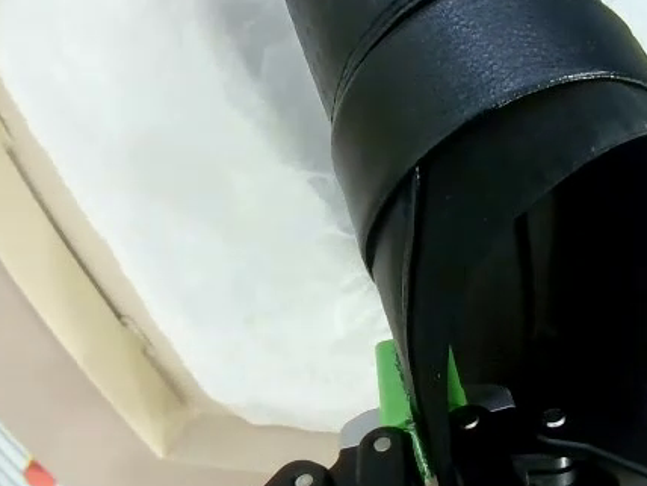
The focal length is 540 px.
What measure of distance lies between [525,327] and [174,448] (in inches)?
12.41

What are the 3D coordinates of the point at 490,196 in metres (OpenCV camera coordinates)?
(0.027, -0.008, 0.086)

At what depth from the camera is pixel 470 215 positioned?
8.7 centimetres

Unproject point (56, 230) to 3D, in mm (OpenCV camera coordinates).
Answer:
(-181, -8, 341)

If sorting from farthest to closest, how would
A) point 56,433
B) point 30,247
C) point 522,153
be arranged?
point 56,433
point 30,247
point 522,153

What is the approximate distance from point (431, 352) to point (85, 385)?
1.216 ft

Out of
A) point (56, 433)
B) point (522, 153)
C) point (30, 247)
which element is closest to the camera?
point (522, 153)

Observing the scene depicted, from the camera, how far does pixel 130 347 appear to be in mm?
368

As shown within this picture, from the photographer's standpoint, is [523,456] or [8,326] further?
[8,326]

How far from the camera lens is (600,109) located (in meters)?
0.08

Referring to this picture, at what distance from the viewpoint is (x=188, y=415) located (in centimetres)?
40.0

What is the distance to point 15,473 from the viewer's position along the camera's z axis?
1.943 feet

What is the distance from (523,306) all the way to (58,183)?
11.50 inches

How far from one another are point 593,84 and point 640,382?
0.08 m

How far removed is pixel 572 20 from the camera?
87mm

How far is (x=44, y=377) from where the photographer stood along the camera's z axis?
387 millimetres

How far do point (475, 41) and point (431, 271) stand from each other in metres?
0.04

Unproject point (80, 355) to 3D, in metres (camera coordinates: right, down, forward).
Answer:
(-0.161, 0.074, 0.334)

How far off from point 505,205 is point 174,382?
356 mm

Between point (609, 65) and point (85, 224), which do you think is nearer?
point (609, 65)

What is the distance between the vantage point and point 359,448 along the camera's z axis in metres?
0.11

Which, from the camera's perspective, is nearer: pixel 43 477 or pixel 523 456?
pixel 523 456

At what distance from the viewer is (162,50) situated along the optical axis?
0.676ft
